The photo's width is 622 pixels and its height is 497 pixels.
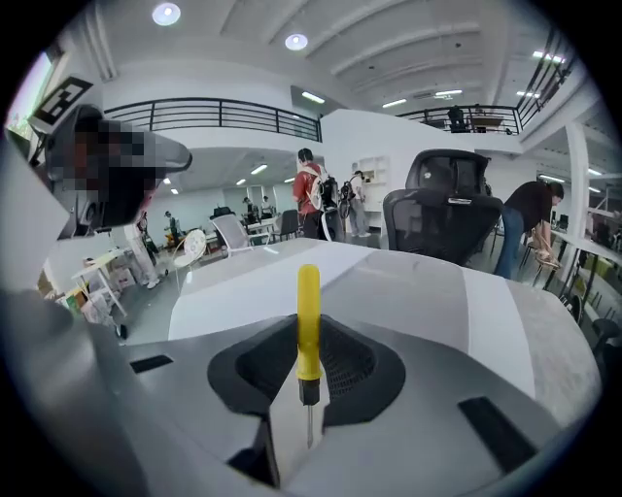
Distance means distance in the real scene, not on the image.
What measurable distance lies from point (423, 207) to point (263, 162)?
504.6 centimetres

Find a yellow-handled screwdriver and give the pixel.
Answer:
(308, 320)

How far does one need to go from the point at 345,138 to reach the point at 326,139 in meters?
0.73

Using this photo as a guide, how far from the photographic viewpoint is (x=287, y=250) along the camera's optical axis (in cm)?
70.0

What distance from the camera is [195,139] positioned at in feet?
6.95

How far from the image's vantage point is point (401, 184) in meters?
2.89

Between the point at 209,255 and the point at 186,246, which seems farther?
the point at 209,255

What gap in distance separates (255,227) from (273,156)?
7.791 feet

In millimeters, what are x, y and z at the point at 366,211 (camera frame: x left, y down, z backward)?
(-1422, -901, -3600)

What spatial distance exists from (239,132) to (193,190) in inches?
177.14

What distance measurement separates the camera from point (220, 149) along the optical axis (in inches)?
100.99

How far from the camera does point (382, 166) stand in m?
3.06

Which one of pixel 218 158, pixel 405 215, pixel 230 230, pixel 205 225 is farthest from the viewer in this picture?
pixel 205 225

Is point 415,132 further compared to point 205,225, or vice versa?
point 205,225

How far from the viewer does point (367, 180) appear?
340.8 centimetres

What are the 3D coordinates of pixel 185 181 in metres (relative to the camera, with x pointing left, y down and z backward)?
(4.680, -2.411, -4.177)

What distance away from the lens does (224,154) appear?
3.05 metres

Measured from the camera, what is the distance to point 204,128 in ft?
7.04
